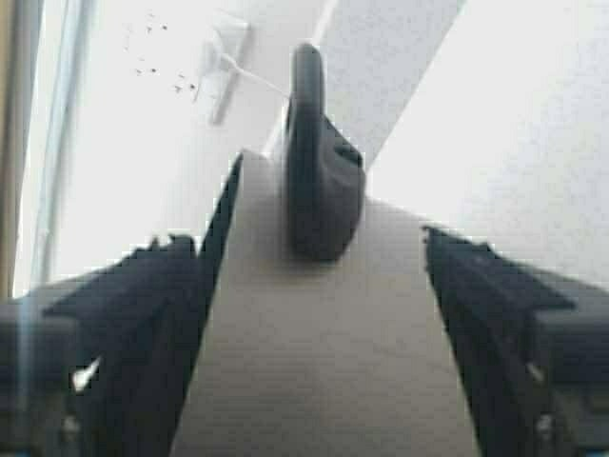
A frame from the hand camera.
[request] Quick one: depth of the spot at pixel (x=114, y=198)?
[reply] Close to 627 mm.
